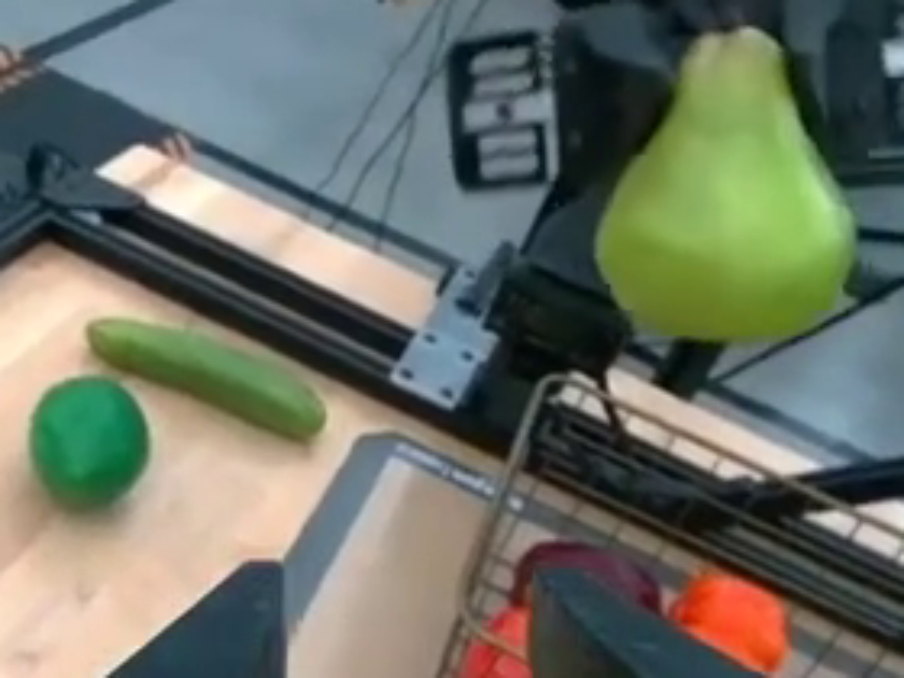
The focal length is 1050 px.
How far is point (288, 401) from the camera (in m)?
0.68
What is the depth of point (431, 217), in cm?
276.1
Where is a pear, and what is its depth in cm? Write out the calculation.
Position in the image: (724, 185)
Endpoints: (668, 108), (767, 340)
Span in the image = sqrt((767 - 668)**2 + (340 - 108)**2) = 252 px
Real span ~ 7.0 cm
Depth = focal length * real span / span in the image = 1050 * 7.0 / 252 = 29.2 cm
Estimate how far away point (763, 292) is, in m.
0.28
